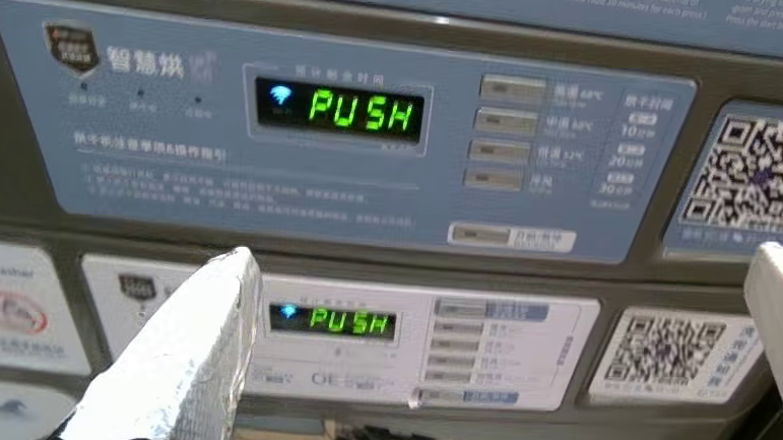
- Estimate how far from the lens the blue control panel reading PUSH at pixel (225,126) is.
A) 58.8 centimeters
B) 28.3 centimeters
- B
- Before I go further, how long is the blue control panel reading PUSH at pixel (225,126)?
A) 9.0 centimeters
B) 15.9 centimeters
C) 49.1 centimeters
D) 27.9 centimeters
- D
